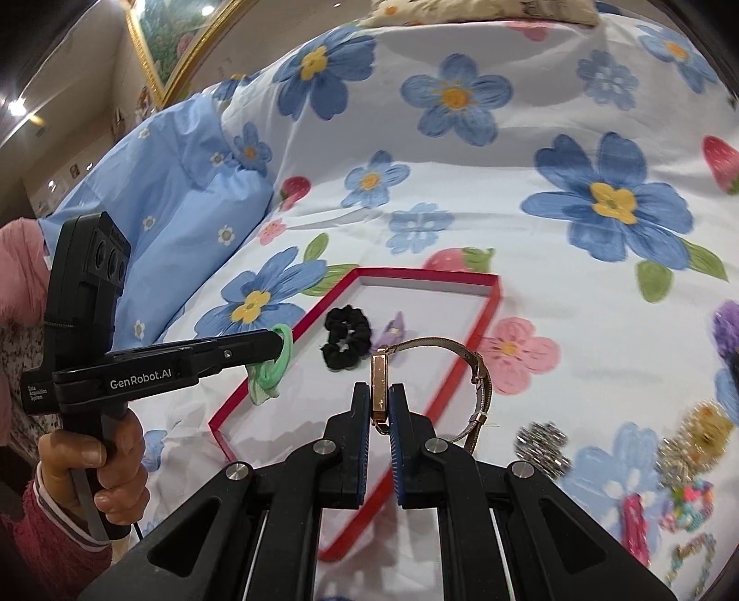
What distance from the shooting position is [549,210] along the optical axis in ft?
1.044

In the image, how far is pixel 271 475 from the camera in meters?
0.067

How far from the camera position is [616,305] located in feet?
0.653

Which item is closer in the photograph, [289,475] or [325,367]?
[289,475]

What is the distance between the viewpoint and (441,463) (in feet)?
0.231

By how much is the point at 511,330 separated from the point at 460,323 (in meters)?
0.053

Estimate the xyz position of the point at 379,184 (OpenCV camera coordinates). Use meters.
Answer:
(0.009, -0.243, 0.484)

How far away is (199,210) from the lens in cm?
60.4

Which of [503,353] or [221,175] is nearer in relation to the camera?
[503,353]

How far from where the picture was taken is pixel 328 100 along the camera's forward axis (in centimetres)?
43.3

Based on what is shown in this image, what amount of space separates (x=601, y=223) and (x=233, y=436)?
0.520 metres

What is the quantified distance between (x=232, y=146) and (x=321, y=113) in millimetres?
386

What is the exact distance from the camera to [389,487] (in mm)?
166

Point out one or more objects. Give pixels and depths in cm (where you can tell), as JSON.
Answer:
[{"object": "wristwatch", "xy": [379, 383], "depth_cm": 12.3}, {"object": "bedspread", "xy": [462, 194], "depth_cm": 40.3}, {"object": "pink clip", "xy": [635, 527]}, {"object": "gold-and-pearl ornament", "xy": [697, 437]}, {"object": "beaded bracelet", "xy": [688, 504]}, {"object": "green hair tie", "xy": [273, 367]}]

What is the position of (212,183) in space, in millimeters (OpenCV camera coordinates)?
(-467, -384, 654)

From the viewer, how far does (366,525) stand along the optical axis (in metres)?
0.156

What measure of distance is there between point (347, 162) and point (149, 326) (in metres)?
0.572

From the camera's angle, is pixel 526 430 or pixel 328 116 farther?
pixel 328 116
